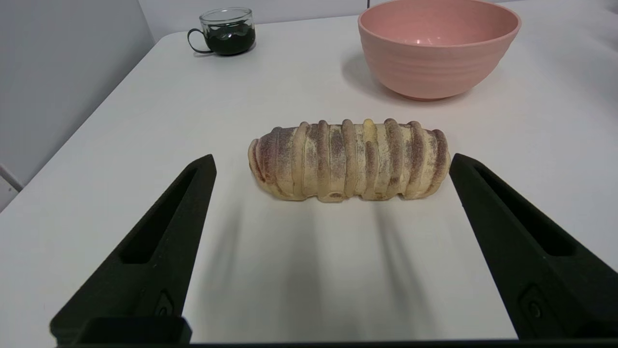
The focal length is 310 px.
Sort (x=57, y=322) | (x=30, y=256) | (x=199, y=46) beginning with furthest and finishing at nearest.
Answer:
1. (x=199, y=46)
2. (x=30, y=256)
3. (x=57, y=322)

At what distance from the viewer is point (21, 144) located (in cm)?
29.7

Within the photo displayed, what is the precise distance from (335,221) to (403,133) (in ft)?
0.265

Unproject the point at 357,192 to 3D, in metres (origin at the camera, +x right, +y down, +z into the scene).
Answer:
(0.032, 0.010, 0.232)

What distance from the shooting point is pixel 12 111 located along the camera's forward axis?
29.7 centimetres

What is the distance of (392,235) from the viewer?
216mm

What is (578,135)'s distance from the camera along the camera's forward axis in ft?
0.909

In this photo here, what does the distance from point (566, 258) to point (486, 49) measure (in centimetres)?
24.7

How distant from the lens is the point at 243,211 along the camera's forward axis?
0.243 m

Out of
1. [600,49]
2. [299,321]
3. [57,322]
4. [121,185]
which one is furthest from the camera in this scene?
[600,49]

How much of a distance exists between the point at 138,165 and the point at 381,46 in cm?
25.9

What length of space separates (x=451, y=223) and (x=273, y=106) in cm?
23.2

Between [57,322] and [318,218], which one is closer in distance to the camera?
[57,322]

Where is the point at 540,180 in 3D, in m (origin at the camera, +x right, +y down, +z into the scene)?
(0.177, 0.002, 0.240)

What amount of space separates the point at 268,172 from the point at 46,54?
12.79 inches

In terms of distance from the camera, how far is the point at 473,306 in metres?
0.173

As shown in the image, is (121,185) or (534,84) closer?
(121,185)

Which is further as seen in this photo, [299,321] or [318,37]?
[318,37]

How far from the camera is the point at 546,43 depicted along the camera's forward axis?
1.410ft

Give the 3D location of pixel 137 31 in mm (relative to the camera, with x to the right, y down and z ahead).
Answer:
(-321, -267, 561)

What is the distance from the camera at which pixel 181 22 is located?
23.68 inches

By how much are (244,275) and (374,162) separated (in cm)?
11.6

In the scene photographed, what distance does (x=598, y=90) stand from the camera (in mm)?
330
